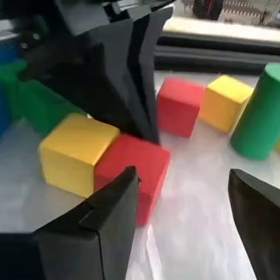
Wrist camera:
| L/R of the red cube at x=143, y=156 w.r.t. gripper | left |
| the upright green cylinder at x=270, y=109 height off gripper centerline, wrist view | up 0.018m |
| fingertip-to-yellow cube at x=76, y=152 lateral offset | left 0.049m |
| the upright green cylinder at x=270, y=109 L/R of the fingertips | right |
